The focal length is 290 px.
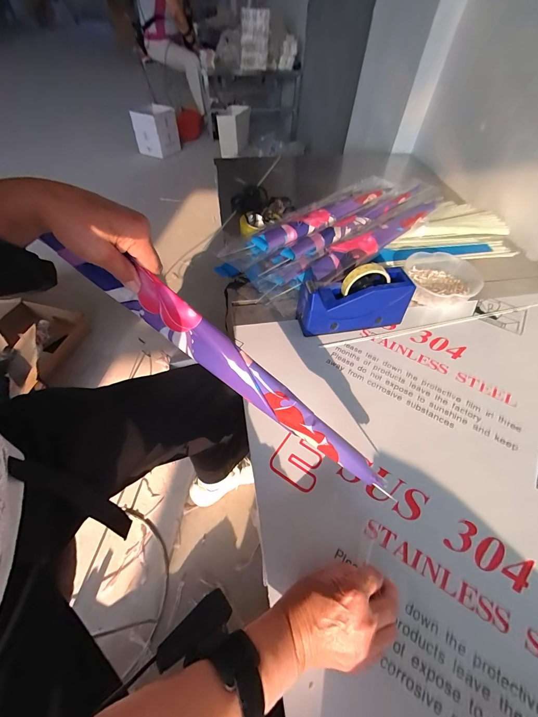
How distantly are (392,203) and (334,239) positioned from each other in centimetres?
23.7

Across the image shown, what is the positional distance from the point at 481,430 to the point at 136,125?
8.806 ft

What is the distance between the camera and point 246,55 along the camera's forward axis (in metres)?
2.058

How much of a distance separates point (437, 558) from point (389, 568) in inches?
2.48

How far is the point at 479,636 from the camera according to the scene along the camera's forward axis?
0.315m

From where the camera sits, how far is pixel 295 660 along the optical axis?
263 mm

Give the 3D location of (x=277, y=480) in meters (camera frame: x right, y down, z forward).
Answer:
(0.011, 0.173, 0.415)

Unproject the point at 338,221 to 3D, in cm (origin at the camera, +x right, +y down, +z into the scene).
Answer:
(17.4, -34.2, 73.1)

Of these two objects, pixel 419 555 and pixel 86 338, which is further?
pixel 86 338

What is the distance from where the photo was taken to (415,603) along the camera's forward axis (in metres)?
0.332

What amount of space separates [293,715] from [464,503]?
30.4 centimetres

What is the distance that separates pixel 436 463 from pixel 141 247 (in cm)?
46.9

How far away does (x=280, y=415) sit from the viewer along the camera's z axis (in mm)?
345

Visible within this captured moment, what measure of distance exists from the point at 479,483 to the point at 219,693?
15.32 inches

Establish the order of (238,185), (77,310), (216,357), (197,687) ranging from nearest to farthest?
(197,687)
(216,357)
(238,185)
(77,310)

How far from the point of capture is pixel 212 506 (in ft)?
2.595

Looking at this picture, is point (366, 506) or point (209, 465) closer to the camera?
point (366, 506)

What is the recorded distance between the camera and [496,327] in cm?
59.5

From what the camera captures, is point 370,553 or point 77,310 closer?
point 370,553

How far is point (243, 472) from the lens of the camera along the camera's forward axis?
30.89 inches

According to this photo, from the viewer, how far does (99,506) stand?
351 mm

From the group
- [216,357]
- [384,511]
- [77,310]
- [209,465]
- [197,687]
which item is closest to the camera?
[197,687]

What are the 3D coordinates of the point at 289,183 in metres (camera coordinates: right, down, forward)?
(0.083, -0.708, 1.185)
